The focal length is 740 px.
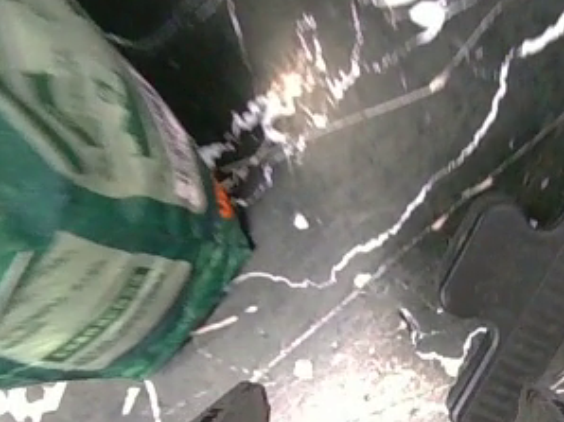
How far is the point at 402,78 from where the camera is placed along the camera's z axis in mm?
230

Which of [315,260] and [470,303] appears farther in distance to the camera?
[315,260]

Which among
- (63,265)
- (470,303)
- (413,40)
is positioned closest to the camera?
(63,265)

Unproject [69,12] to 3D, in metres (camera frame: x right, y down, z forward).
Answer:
(-0.051, -0.048, 0.199)

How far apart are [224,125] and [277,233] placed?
1.50 inches

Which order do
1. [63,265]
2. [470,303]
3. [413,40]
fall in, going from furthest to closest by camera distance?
[413,40], [470,303], [63,265]

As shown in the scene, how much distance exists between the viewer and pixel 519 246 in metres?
0.204

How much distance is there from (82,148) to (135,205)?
0.75 inches

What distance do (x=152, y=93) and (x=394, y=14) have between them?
7.5 centimetres

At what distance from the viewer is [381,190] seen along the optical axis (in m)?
0.233

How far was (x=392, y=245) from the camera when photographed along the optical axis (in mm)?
232

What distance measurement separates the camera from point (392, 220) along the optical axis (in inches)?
9.14

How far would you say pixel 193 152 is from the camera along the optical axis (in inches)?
9.12

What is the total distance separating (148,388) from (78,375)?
0.135 feet

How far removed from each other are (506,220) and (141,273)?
0.328 feet

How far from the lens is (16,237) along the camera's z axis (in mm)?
150

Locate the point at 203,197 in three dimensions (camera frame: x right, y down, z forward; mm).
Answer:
(-22, -3, 224)

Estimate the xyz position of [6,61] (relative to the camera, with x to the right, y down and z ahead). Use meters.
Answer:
(-0.057, -0.031, 0.172)

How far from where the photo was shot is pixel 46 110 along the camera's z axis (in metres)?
0.174

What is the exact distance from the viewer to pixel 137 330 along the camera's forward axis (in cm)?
21.9

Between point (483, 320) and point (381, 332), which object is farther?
point (381, 332)

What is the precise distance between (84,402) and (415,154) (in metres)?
0.146
